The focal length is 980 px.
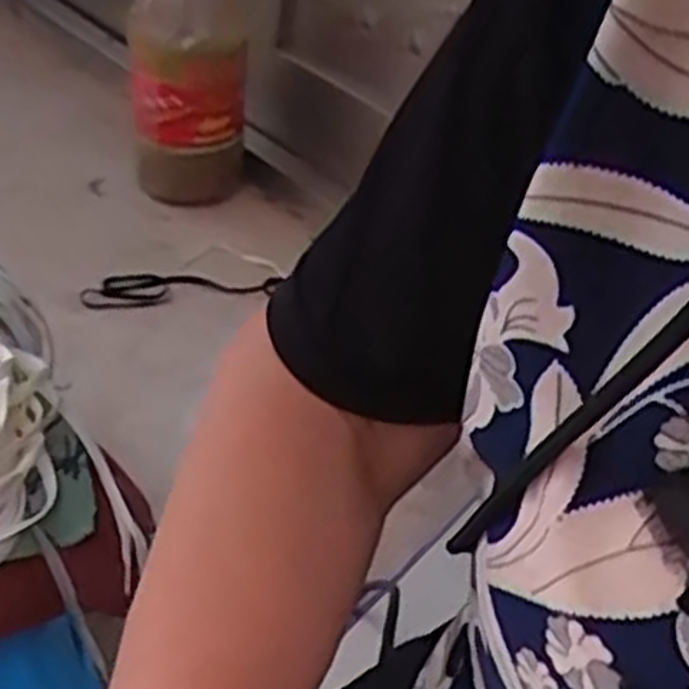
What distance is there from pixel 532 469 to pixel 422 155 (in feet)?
0.319

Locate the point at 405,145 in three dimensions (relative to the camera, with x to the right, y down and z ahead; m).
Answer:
(0.018, -0.059, 0.300)

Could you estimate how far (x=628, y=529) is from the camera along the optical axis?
0.781 feet

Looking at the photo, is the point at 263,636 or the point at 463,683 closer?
the point at 263,636

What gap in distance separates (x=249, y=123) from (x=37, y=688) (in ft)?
3.008

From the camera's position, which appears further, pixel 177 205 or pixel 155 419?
pixel 177 205

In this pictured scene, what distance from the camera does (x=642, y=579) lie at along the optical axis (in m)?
0.232

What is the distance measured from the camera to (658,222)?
23.9 centimetres

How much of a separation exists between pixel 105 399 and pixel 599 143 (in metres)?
0.933

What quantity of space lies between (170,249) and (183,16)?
0.291 meters

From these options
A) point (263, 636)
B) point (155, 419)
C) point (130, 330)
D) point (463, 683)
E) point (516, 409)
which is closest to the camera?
point (516, 409)

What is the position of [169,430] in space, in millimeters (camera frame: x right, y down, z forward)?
(-191, 94, 1061)

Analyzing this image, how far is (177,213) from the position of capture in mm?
1374

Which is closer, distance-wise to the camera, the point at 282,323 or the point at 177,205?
the point at 282,323

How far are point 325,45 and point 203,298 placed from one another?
383 millimetres

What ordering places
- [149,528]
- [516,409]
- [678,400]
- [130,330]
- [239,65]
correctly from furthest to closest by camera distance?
[239,65] → [130,330] → [149,528] → [516,409] → [678,400]

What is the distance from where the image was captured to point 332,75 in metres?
1.357

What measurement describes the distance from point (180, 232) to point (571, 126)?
3.743ft

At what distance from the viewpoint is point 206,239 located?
4.322ft

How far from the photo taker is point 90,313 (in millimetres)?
1215

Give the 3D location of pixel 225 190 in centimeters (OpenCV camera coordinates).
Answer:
(-17.3, -22.1, 143.5)

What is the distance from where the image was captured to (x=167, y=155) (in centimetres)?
131.3

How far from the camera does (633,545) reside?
0.777 ft
